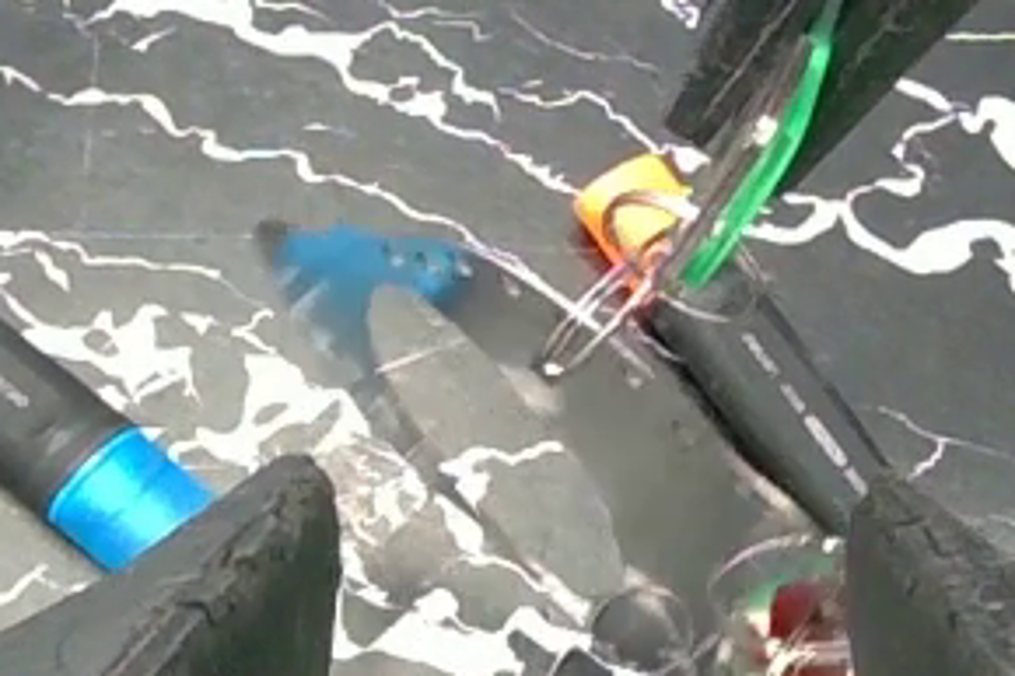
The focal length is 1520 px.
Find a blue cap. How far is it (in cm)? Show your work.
Position in the image: (127, 495)
Opposite edges: (80, 548), (169, 459)
Apparent size = sqrt((169 - 80)^2 + (548 - 459)^2) = 126 px
Actual size: about 2.6 cm
Depth = focal length * actual size / apparent size = 1520 * 2.6 / 126 = 31.4 cm
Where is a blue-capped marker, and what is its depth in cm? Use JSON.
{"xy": [12, 408], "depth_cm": 32.3}
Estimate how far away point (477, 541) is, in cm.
34.1
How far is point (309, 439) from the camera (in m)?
0.346
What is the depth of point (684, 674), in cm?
33.0
